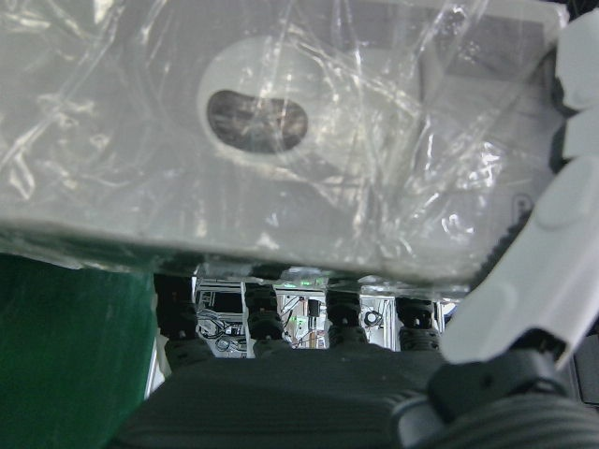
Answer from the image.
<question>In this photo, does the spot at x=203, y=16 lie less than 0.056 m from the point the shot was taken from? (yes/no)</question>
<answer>no</answer>
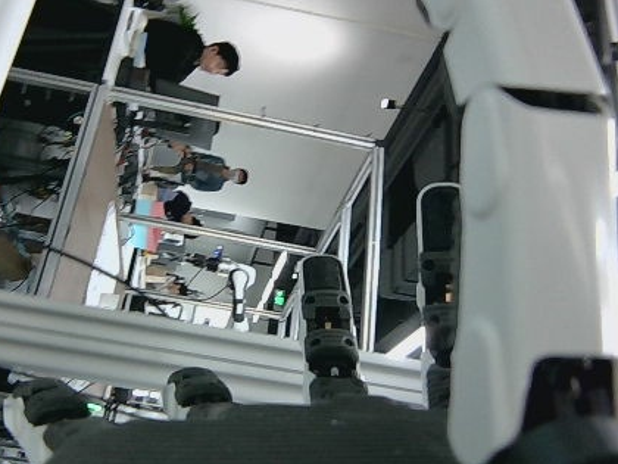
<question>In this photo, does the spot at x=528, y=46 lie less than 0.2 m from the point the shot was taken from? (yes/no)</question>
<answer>yes</answer>
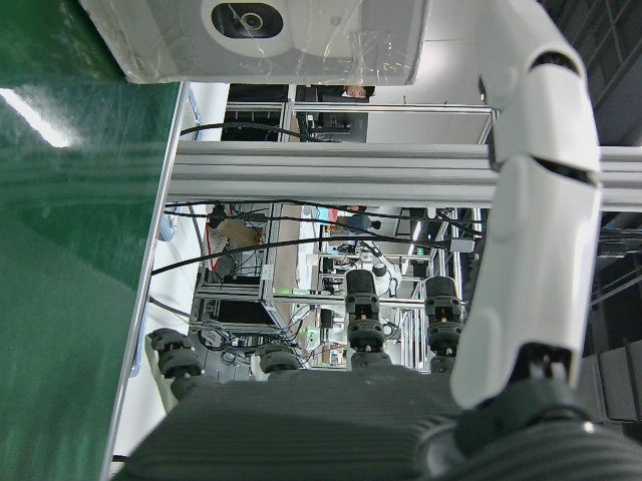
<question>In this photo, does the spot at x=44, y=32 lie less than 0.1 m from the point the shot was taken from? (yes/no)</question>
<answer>no</answer>
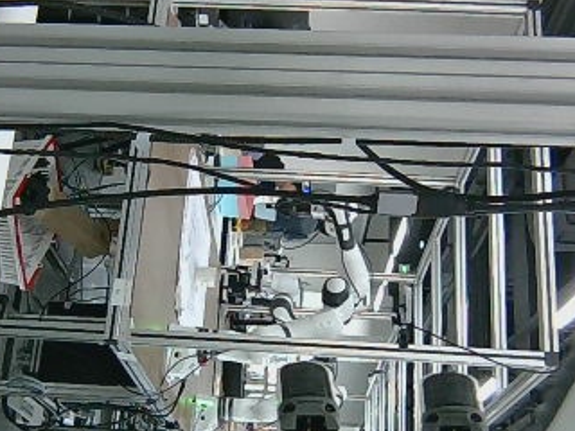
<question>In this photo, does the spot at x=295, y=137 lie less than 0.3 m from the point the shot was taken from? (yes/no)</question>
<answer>no</answer>
